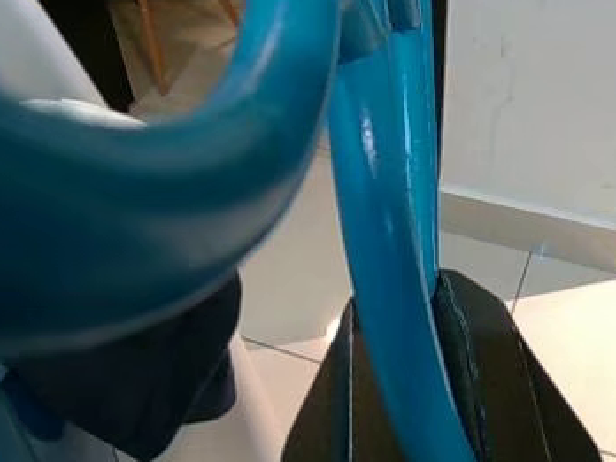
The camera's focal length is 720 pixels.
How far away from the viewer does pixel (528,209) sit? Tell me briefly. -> The estimated depth of pixel (528,209) from the camera is 1121 mm.
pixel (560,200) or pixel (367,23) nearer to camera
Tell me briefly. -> Looking at pixel (560,200) and pixel (367,23), what sits nearer the lens is pixel (367,23).
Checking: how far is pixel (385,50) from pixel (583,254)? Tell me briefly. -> The estimated distance from pixel (583,254) to pixel (385,50) is 1152 mm.
